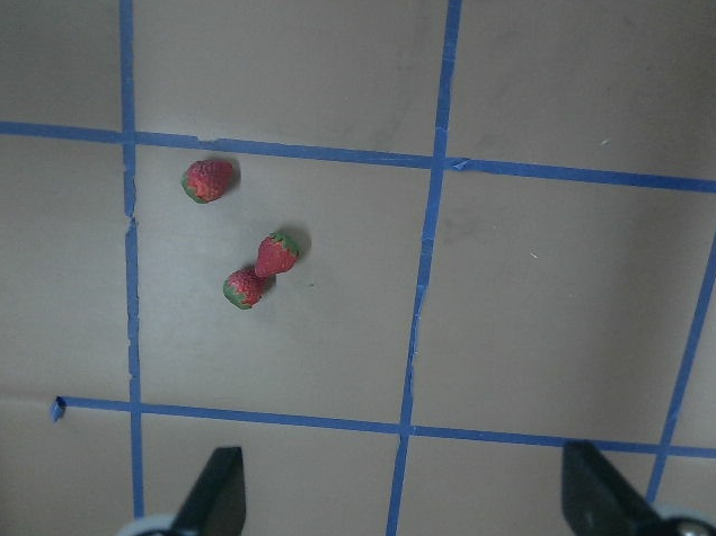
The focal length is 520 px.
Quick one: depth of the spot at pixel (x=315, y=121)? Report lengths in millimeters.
Looks like 405 millimeters.

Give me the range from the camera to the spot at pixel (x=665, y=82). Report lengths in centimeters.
39.4 centimeters, roughly.

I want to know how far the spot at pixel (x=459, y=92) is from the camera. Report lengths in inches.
15.7 inches.

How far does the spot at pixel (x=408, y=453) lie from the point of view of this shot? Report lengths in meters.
It's roughly 0.478 meters from the lens.

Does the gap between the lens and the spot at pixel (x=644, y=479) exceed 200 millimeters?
Yes.

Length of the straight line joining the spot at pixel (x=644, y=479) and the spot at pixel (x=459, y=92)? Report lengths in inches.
Somewhere around 15.3 inches.

